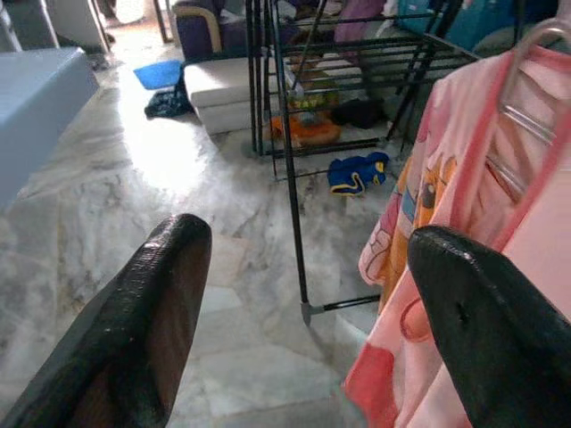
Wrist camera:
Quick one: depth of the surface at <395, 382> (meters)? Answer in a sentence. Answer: That's 0.477 meters.
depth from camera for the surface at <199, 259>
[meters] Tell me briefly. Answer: Maybe 0.091 meters.
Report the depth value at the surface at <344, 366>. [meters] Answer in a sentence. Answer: The surface at <344, 366> sits about 0.828 meters away.
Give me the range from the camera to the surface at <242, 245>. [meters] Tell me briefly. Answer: 1.126 meters or so.
